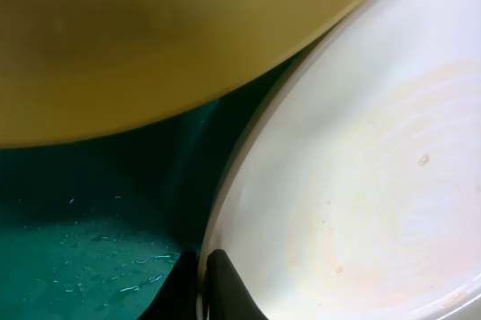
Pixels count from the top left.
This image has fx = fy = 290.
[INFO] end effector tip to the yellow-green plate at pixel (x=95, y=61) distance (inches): 2.7
